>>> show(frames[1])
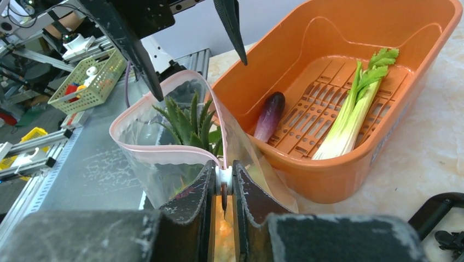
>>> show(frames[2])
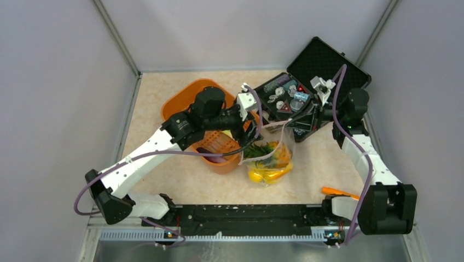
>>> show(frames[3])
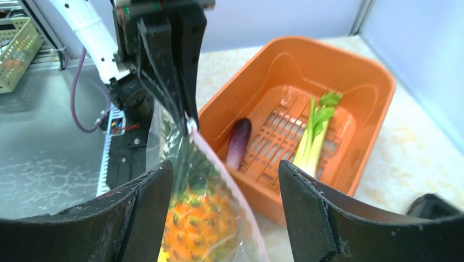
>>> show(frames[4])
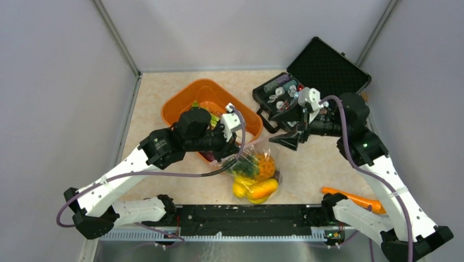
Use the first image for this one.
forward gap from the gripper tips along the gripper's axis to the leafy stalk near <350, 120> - 200 millimetres.
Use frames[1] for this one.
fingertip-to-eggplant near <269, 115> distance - 349 millimetres.
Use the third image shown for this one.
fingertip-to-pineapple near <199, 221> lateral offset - Left by 32 millimetres.
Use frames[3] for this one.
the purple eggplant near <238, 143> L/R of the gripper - Right.
